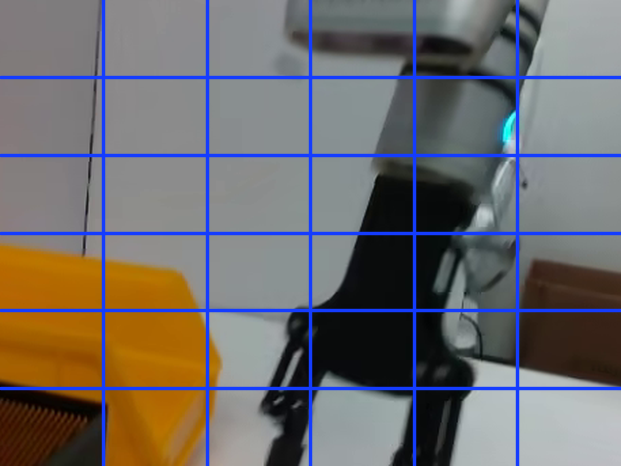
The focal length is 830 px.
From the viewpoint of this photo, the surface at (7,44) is 0.685 m away.
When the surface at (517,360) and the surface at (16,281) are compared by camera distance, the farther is the surface at (517,360).
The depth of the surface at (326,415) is 0.646 m.
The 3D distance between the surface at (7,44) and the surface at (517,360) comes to 2.277 m.
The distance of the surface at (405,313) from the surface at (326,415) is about 0.264 m.
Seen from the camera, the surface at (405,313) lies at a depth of 0.406 m.
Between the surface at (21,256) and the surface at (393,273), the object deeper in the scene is the surface at (21,256).
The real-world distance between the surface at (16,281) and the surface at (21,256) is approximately 0.018 m.
